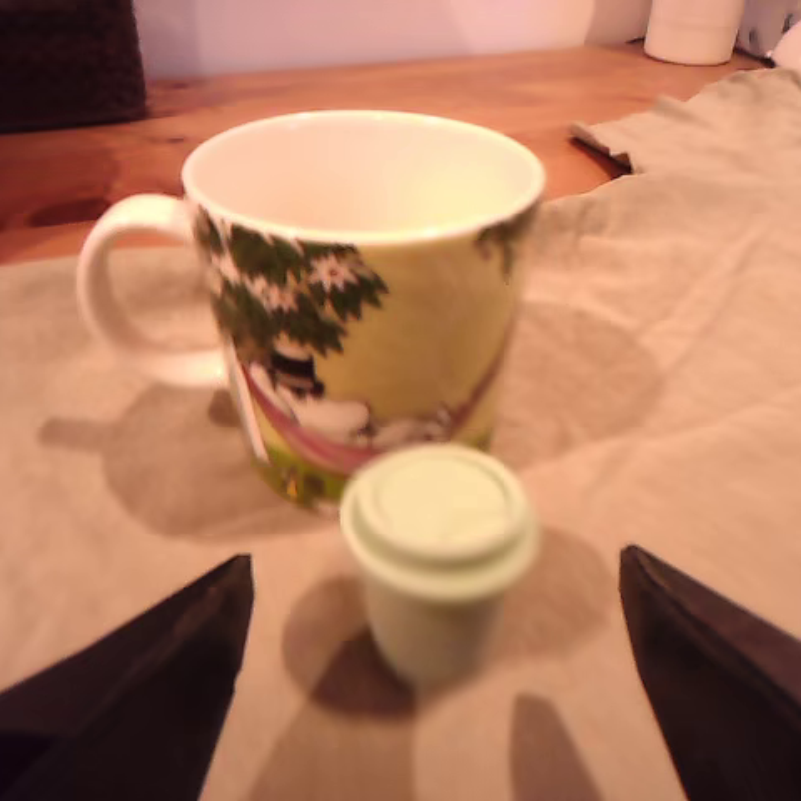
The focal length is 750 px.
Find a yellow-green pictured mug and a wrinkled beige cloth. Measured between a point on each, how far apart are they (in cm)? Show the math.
Yellow-green pictured mug: at (384, 351), depth ≈ 15.6 cm
Wrinkled beige cloth: at (718, 392), depth ≈ 23.6 cm
Gap in the image plane ≈ 10.3 cm
Depth gap = 23.6 - 15.6 = 8.0 cm
Total distance = √(gap in the image plane² + depth gap²) = √(10.3² + 8.0²) = 13.0 cm
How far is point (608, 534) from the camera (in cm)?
18.6
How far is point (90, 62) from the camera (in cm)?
42.0
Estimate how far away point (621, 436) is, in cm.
21.8
